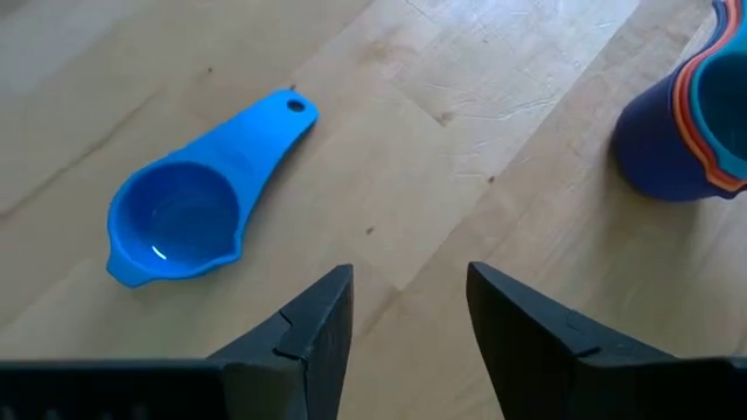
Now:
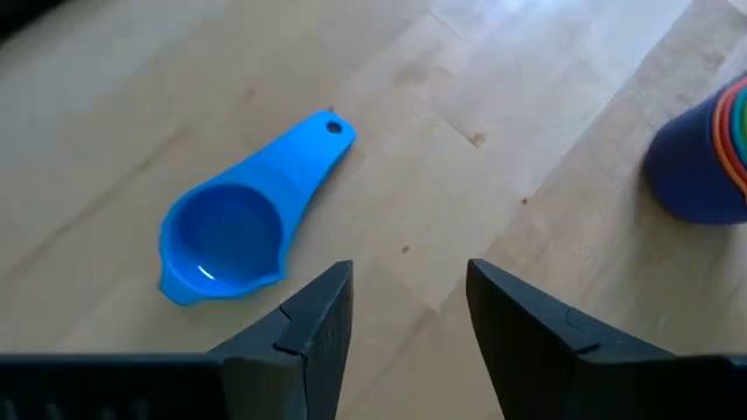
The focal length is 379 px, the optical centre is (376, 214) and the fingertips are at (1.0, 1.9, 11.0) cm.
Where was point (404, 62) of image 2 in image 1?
[367, 41]
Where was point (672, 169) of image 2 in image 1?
[637, 146]
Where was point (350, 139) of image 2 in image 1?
[313, 118]
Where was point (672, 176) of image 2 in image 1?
[638, 153]
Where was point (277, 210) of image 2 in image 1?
[233, 189]
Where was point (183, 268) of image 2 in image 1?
[133, 250]
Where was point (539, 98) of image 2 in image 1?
[507, 77]
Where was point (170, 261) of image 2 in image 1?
[119, 243]
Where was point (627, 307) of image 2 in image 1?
[594, 284]
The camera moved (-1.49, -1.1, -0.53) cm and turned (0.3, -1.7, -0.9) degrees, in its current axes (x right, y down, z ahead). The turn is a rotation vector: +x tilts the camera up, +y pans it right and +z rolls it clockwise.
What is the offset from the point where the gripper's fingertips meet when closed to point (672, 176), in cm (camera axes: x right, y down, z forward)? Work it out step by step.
In image 1: (638, 153)
Lens distortion: small
With the camera's turn undone = (638, 153) rotated by (-0.3, 1.7, 0.9) degrees = (656, 158)
Disparity in y = 158 - 176 = -18 px
Pixels from centre = 158 - 214 = -56 px
Depth = (focal length * move down - pixels from centre * move ahead) / disparity = (379 * (-1.1) - (-56) * (-0.53)) / (-18) = (-416.9 - 29.68) / (-18) = -446.58 / (-18) = 24.8 cm
Right of the camera: about 19.6 cm
Down from the camera: about -2.5 cm
From the fingertips = (right, down, depth) - fingertips = (19.6, -2.5, 24.8) - (1.0, 1.9, 11.0) = (18.6, -4.4, 13.8) cm
Between the fingers? no
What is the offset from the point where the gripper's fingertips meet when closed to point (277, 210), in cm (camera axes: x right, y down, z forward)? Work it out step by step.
In image 1: (233, 189)
Lens distortion: small
With the camera's turn undone = (233, 189) rotated by (-0.3, 1.7, 0.9) degrees = (246, 189)
Disparity in x = 246 - 277 = -31 px
Pixels from centre = 246 - 376 = -130 px
Depth = (focal length * move right - pixels from centre * move ahead) / disparity = (379 * (-1.49) - (-130) * (-0.53)) / (-31) = (-564.71 - 68.9) / (-31) = -633.61 / (-31) = 20.4 cm
Right of the camera = (x - centre x) * depth / focal length = (277 - 376) * 20.4 / 379 = -5.3 cm
Down from the camera = (y - centre y) * depth / focal length = (210 - 214) * 20.4 / 379 = -0.2 cm
From the fingertips = (right, down, depth) - fingertips = (-5.3, -0.2, 20.4) - (1.0, 1.9, 11.0) = (-6.3, -2.1, 9.4) cm
Between the fingers? no
